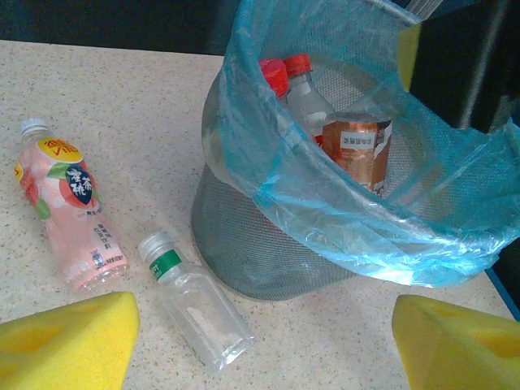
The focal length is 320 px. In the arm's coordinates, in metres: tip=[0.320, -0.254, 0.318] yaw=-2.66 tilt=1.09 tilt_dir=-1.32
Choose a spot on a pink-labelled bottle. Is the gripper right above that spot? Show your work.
Pink-labelled bottle: pixel (71, 219)
Spot straight below the gripper: (149, 370)
Error right in the picture ≈ -0.108 m
Error up in the picture ≈ 0.128 m
Picture right, in the arm's axes = (cos(yaw), sin(yaw)) = (cos(-2.66), sin(-2.66)) = (-0.886, -0.463)
Picture up, in the arm's axes = (-sin(yaw), cos(yaw)) = (0.463, -0.886)
Move = error right · picture right + error up · picture up = -0.108 · (-0.886, -0.463) + 0.128 · (0.463, -0.886) = (0.155, -0.063) m
Goal = tip + move = (0.320, -0.254) + (0.155, -0.063) = (0.475, -0.317) m
Distance to move = √(0.155² + (-0.063)²) = 0.167 m
Lined up (within 0.02 m)? 0.167 ≥ 0.02, so no
